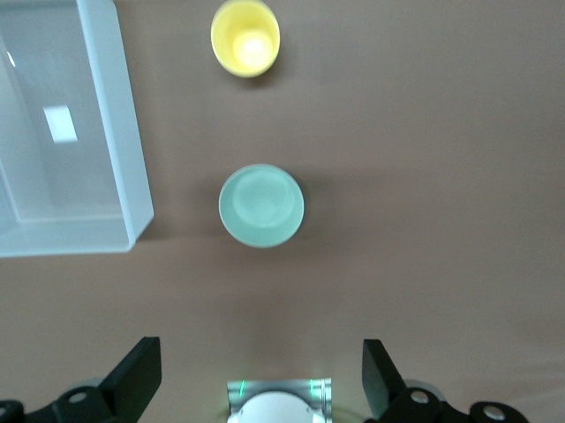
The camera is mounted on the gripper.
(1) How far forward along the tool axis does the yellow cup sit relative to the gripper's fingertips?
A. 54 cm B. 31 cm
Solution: B. 31 cm
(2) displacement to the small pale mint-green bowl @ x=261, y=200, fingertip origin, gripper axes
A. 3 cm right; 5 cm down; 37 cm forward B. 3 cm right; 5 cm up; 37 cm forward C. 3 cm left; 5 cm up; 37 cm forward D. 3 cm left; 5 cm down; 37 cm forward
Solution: C. 3 cm left; 5 cm up; 37 cm forward
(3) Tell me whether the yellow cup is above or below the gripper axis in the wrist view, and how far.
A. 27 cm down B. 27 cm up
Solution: B. 27 cm up
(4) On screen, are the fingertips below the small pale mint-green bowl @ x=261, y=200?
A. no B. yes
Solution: B. yes
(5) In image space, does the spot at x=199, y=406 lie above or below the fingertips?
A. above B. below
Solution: B. below
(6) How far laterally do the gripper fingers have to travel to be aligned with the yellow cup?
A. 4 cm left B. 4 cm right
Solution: A. 4 cm left
